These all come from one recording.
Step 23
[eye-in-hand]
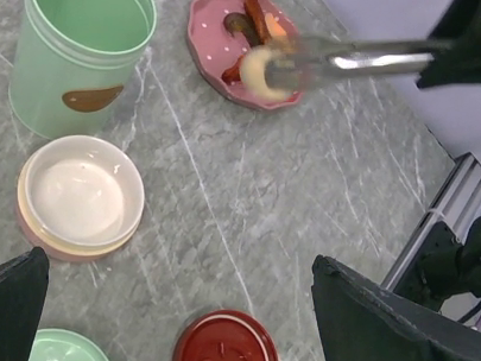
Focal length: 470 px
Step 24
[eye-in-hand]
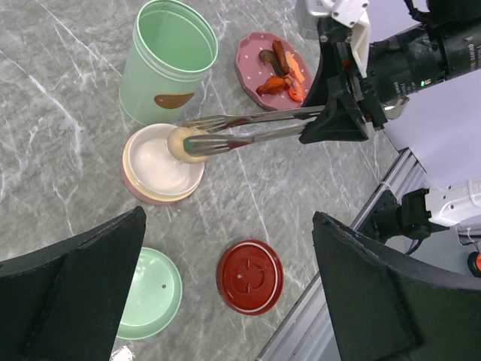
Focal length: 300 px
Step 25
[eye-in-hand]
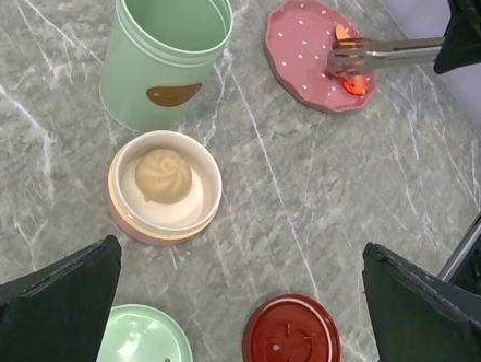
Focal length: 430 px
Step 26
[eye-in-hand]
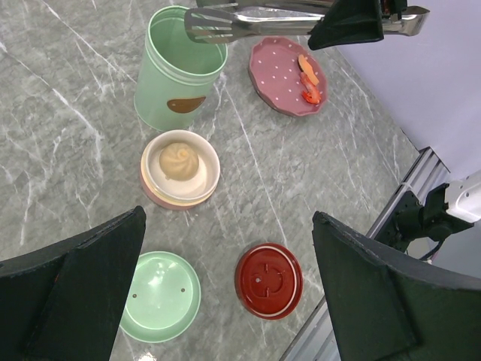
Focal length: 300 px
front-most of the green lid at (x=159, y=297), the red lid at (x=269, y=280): The green lid.
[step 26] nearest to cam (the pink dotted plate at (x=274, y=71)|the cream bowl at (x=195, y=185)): The cream bowl.
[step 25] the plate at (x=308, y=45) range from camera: 25.7 inches.
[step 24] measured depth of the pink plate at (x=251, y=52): 24.5 inches.
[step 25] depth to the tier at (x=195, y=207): 18.4 inches.
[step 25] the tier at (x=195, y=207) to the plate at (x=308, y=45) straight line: 13.2 inches.
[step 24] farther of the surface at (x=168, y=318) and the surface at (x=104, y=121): The surface at (x=104, y=121).
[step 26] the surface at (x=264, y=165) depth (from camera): 21.7 inches.
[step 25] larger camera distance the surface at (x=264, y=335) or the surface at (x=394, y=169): The surface at (x=394, y=169).
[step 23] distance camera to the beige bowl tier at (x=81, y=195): 17.4 inches.
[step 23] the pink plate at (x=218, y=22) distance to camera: 25.6 inches.
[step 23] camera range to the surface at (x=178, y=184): 20.9 inches.
